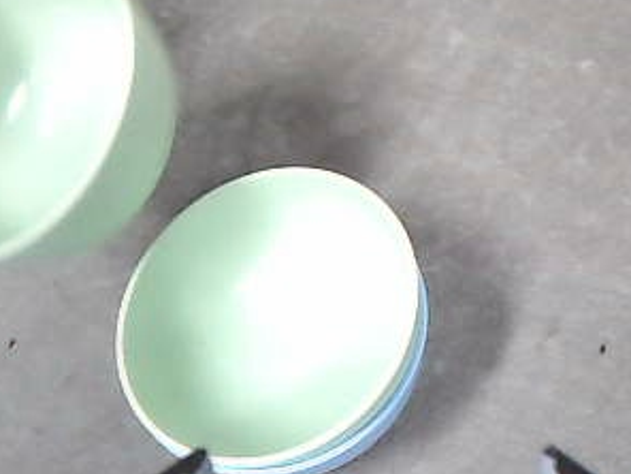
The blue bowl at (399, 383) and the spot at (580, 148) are 17cm apart.
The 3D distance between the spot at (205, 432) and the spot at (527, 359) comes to 15cm.
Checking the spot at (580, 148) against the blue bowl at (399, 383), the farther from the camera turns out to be the spot at (580, 148).
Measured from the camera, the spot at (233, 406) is 44cm away.
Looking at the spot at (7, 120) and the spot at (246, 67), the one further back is the spot at (246, 67).
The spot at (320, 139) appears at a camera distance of 53cm.
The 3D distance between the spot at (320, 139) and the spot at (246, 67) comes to 7cm.
